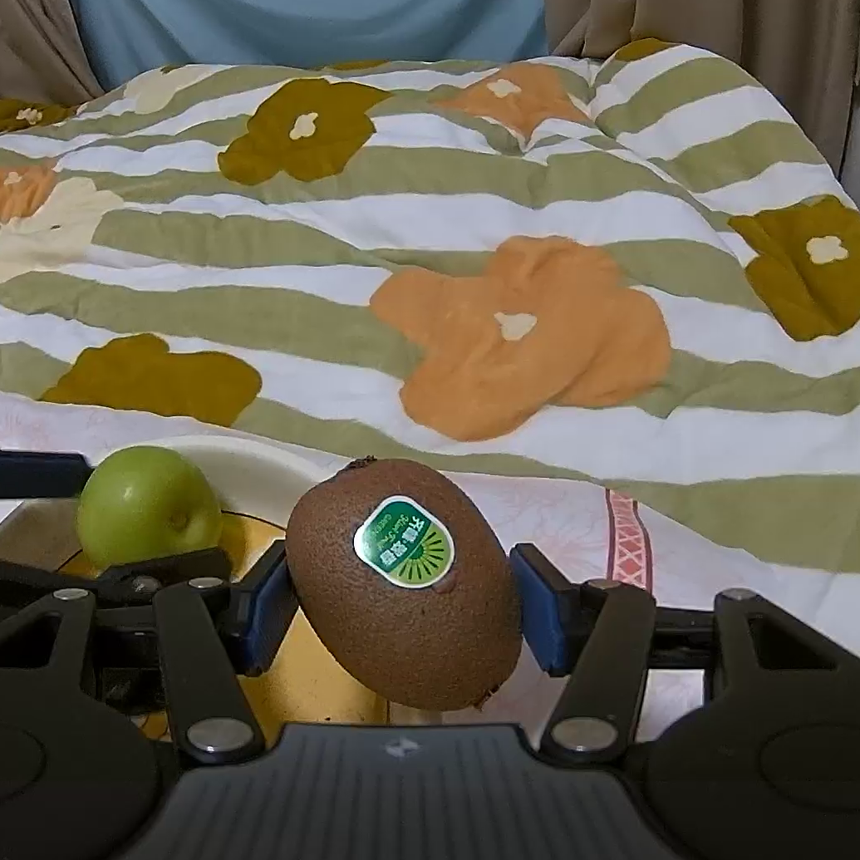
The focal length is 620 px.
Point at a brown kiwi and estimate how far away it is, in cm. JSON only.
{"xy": [439, 645], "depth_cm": 11.2}
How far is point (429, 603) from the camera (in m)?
0.113
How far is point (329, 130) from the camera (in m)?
0.764
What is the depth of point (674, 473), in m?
0.443
